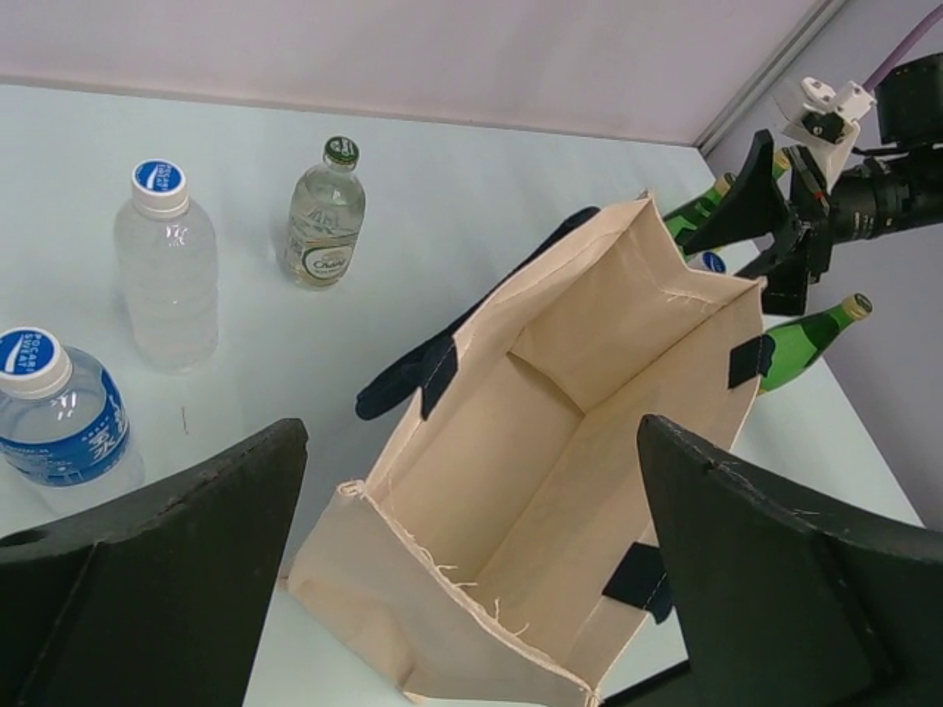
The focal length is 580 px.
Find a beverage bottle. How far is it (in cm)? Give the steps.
Pixel: (329, 199)
Endpoints: (292, 203), (361, 220)
Span in the image = sqrt((361 - 292)^2 + (220 - 203)^2) = 71 px
Physical span: about 6.0 cm
Depth = focal length * physical span / span in the image = 580 * 6.0 / 71 = 49.0 cm
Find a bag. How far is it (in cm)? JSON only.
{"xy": [489, 567], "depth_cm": 50.7}
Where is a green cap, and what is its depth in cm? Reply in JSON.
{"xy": [342, 150], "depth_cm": 46.1}
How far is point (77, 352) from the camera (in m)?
0.316
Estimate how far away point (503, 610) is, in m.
0.404
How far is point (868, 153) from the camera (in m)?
0.446
